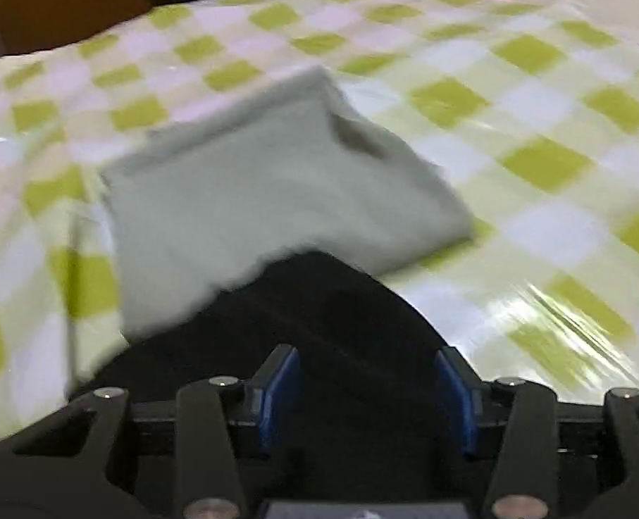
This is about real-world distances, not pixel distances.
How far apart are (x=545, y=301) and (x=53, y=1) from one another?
3.624ft

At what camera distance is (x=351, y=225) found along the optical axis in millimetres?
295

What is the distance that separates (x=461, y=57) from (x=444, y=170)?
0.17m

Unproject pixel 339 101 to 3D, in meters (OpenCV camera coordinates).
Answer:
(0.014, -0.111, 0.365)

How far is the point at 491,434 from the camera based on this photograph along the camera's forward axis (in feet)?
0.29

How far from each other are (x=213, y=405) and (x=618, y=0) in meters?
0.75

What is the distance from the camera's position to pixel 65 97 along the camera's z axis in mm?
518

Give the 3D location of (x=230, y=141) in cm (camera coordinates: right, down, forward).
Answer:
(-6.2, -8.1, 36.1)

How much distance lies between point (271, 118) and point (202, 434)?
0.32 meters

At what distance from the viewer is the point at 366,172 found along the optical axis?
12.67 inches

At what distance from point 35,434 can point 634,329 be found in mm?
265

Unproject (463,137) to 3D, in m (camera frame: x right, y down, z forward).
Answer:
(0.101, -0.086, 0.360)

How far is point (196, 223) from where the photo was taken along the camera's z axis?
1.035ft

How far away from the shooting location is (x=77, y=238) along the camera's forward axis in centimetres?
34.9

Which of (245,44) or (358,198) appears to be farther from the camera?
(245,44)

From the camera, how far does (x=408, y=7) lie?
0.58 metres

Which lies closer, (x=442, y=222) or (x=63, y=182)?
(x=442, y=222)

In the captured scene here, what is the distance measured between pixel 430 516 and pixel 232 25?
636mm

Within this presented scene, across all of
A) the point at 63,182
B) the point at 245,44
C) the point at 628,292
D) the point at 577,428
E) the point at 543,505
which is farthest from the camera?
the point at 245,44

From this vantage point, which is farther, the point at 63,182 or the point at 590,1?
the point at 590,1

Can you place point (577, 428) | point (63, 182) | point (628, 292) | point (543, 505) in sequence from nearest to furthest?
point (543, 505), point (577, 428), point (628, 292), point (63, 182)

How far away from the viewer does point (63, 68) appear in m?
0.58

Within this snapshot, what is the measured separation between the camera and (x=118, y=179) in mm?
364
